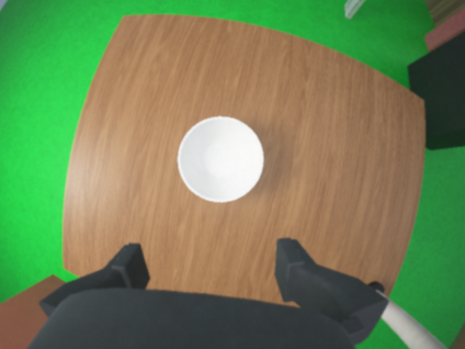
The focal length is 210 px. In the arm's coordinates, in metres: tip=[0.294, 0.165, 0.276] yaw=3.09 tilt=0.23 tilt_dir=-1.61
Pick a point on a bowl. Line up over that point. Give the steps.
Bowl: pixel (220, 159)
Where the gripper would land: (222, 196)
Offset right in the image ≈ 0.000 m
Offset up in the image ≈ 0.071 m
Image right, in the arm's axes = (cos(yaw), sin(yaw)) = (cos(3.09), sin(3.09)) = (-0.999, 0.052)
Image up, in the arm's axes = (-sin(yaw), cos(yaw)) = (-0.052, -0.999)
Move = offset right · image right + offset up · image up = 0.000 · (-0.999, 0.052) + 0.071 · (-0.052, -0.999) = (-0.004, -0.071) m
Goal = tip + move = (0.294, 0.165) + (-0.004, -0.071) = (0.290, 0.094) m
Length of the move = √((-0.004)² + (-0.071)²) = 0.071 m
Lined up before moving (within 0.02 m)? 0.071 ≥ 0.02, so no
